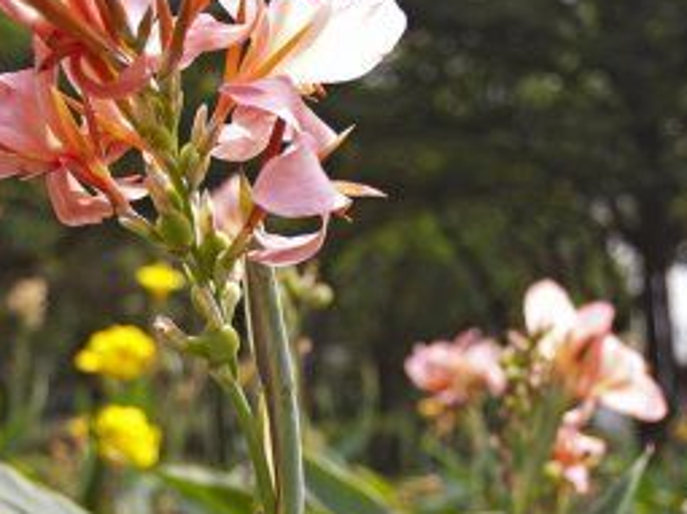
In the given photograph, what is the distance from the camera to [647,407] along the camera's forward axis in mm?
1348

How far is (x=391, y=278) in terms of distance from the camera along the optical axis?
26.8 meters

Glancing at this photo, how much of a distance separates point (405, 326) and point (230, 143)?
1047 inches

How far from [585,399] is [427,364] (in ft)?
1.52

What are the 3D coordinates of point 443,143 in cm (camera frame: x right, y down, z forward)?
(114, -128, 1521)

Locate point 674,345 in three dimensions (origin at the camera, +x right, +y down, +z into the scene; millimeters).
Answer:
(4039, 1078, 15931)

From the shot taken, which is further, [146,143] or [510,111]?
[510,111]

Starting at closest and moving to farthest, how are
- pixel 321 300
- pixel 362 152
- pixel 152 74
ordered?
pixel 152 74
pixel 321 300
pixel 362 152

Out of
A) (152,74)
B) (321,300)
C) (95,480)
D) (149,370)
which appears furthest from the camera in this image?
(149,370)

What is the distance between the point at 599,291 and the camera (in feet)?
7.56

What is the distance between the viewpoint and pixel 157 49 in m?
0.59

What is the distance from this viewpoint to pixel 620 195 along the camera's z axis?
16431 millimetres

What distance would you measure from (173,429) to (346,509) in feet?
3.15

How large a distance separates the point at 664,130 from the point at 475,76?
237 centimetres

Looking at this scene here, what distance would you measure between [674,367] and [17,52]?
8.49m

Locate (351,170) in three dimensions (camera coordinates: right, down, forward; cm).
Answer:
(10, -98, 1533)

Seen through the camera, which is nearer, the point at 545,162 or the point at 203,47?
the point at 203,47

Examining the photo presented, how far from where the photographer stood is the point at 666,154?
15336 mm

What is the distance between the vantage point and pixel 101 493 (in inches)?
82.5

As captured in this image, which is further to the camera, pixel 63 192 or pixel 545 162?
pixel 545 162

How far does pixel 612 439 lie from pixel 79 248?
11612 mm

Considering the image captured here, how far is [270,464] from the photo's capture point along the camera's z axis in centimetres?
60

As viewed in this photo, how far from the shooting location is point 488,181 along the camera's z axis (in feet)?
52.9
